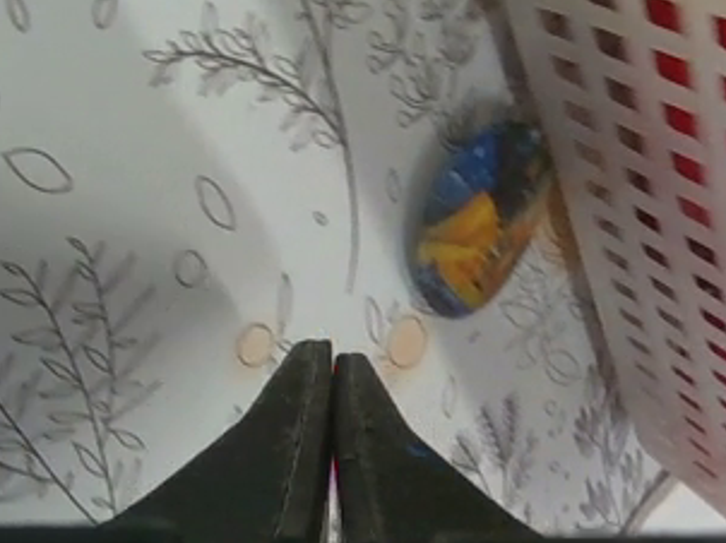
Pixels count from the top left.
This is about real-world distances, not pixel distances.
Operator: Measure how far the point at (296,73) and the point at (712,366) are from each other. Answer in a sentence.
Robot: Going straight from the point at (296,73) to the point at (712,366) covers 11.4 cm.
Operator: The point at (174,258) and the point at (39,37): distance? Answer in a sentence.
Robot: A straight line from the point at (174,258) to the point at (39,37) would be 4.1 cm long.
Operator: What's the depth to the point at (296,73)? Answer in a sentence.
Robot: The z-distance from the camera to the point at (296,73) is 15.9 cm.
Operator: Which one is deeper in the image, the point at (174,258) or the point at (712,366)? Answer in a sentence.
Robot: Of the point at (712,366) and the point at (174,258), the more distant from the viewpoint is the point at (712,366).
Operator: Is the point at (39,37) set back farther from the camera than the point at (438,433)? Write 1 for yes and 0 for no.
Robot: 0
